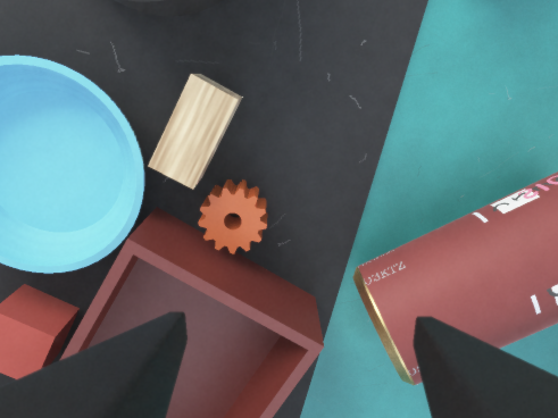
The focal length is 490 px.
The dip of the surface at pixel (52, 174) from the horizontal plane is 0°.
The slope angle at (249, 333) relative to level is 0°.
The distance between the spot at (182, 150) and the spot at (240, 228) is 4.9 centimetres.
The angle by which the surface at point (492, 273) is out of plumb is 58°.
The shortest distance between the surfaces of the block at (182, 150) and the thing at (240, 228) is 0.8 centimetres.
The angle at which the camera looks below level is 75°.
